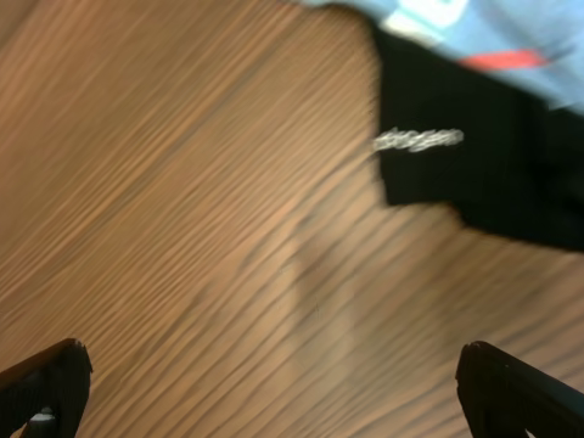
Aiming the tool tip at the black garment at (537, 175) without moving forward requires 13 cm right and 1 cm up.
Measured along the approach axis, the fingertips are short of the black garment by 11 cm.
